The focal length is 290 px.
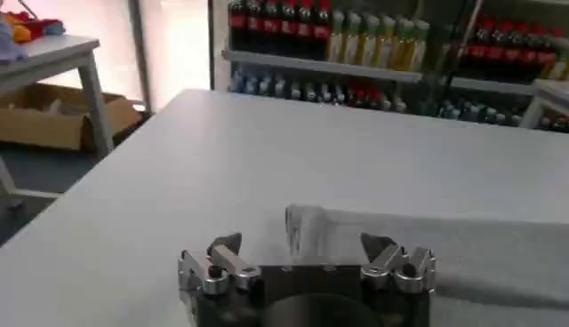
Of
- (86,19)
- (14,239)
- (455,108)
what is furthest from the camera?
(86,19)

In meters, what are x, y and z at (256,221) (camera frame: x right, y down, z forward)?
(-0.030, 0.056, 0.305)

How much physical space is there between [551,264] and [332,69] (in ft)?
3.695

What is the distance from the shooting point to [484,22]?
1255 mm

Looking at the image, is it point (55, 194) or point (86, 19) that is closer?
point (55, 194)

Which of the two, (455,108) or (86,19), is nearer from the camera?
(455,108)

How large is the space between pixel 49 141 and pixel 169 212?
181.9 cm

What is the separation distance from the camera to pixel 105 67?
195.1 centimetres

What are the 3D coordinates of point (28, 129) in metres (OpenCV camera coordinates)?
(-1.433, -0.213, 1.625)

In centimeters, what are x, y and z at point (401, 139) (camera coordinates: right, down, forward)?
(20.6, -4.9, 52.0)

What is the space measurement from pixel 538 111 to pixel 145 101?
2188mm

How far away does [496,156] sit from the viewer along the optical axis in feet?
1.657

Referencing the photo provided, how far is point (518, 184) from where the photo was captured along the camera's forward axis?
1.418 feet

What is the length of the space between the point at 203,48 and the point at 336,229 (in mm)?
1877

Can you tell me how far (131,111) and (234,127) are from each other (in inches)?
68.83

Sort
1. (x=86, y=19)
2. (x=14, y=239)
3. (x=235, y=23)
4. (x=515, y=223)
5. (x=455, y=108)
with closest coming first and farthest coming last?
(x=14, y=239)
(x=515, y=223)
(x=235, y=23)
(x=455, y=108)
(x=86, y=19)

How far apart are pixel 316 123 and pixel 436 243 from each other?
310 mm

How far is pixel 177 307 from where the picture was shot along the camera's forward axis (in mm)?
217

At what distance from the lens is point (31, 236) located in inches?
10.13

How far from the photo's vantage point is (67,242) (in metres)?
0.257

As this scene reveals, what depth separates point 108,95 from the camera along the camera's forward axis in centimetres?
197.1

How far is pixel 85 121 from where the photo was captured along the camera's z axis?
1.646 meters

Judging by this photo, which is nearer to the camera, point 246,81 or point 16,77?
point 16,77
